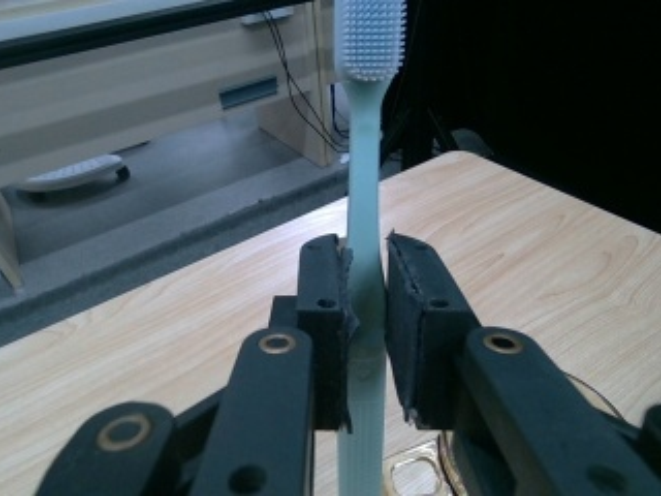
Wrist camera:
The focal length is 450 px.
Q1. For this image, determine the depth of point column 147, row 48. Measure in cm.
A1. Roughly 129.5 cm.

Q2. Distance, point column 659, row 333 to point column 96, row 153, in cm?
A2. Close to 146.8 cm.

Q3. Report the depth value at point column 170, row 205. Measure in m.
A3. Estimated at 1.779 m.

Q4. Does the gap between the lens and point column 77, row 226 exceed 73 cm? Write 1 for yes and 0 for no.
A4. 1

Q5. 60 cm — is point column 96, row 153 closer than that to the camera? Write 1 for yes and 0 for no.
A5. 0

